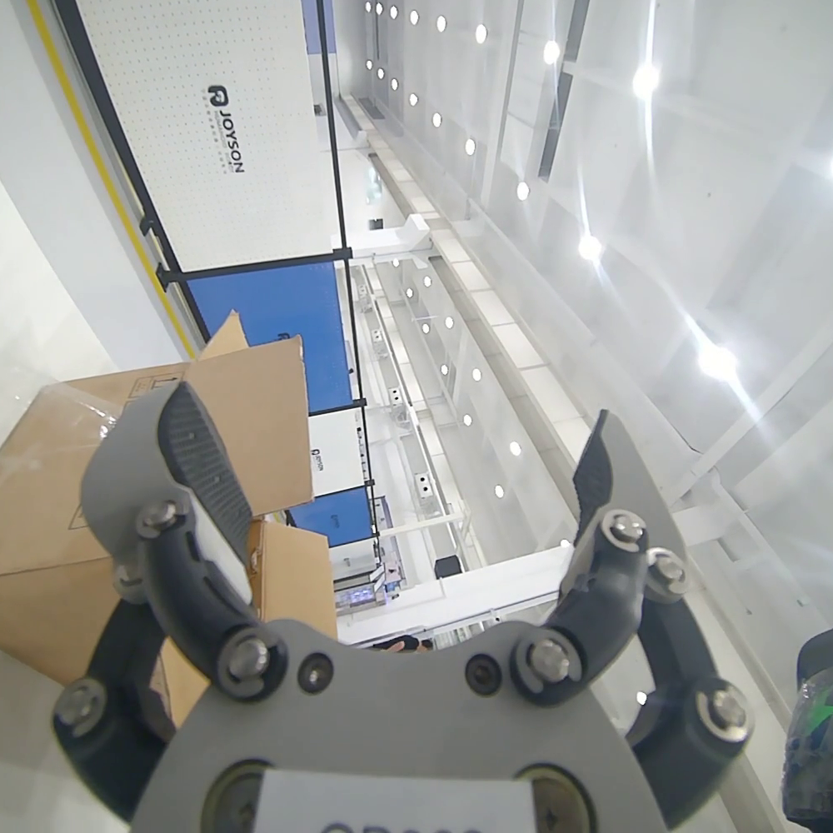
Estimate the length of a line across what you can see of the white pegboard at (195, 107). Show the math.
Real size ≈ 92.6 cm
Endpoints: (120, 119), (309, 89)
Size in the image = √((309 - 120)² + (119 - 89)²) = 191 px
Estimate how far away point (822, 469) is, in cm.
224.8
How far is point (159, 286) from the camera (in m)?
2.386
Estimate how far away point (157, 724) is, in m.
0.069
